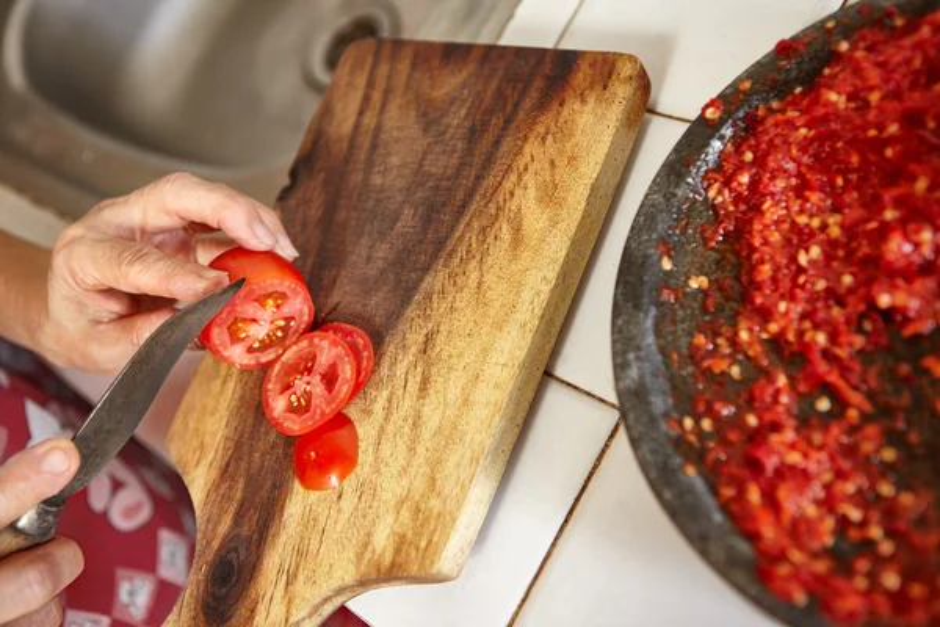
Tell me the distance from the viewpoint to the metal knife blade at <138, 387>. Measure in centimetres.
Close to 47.9 cm.

